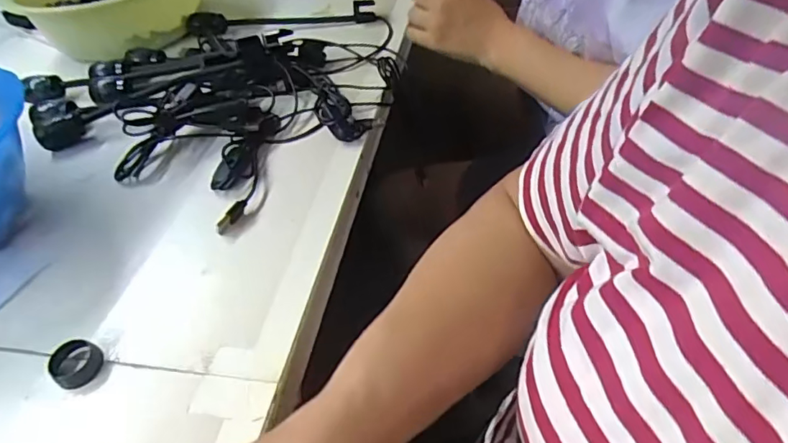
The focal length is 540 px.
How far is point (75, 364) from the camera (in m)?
0.320
